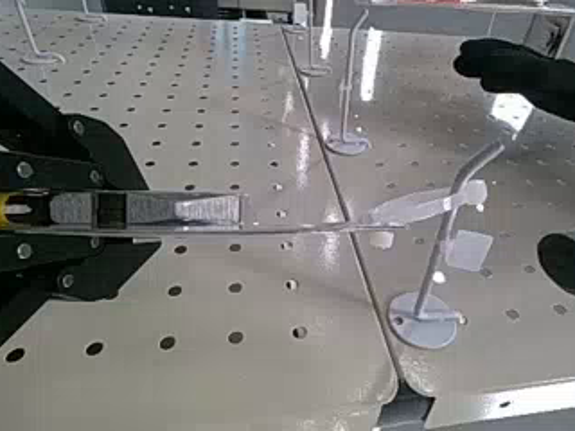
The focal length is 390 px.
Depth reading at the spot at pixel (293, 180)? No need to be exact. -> 27 centimetres
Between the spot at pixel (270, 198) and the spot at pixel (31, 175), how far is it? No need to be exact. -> 17 centimetres
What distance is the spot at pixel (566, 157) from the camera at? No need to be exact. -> 33 centimetres
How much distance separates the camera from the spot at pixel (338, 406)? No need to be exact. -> 15 centimetres
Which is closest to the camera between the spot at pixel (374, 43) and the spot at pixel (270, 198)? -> the spot at pixel (270, 198)
